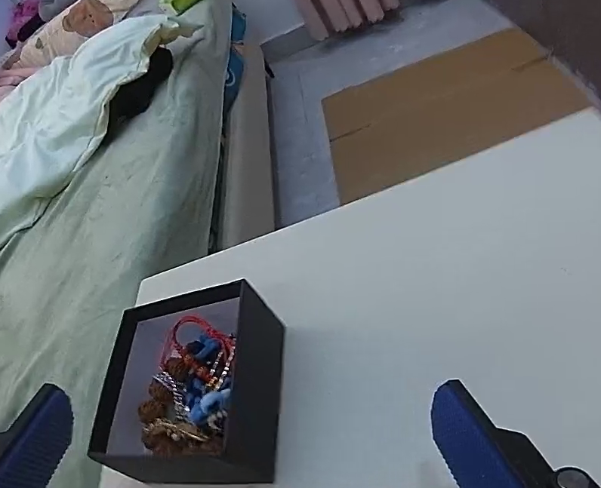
Need depth of the box near (189, 467) from the camera. Round it. Don't use digits. Answer: twenty-three centimetres
i need the depth for the point at (20, 211)
Round it. Don't use digits. Answer: sixty-nine centimetres
How much distance lies between the point at (549, 237) and the box near (189, 467), point to point? Round it. Don't use digits. Answer: twenty-six centimetres
From where this photo was taken, how far away is the point at (473, 455)? Round it. Don't use digits. Answer: nine centimetres
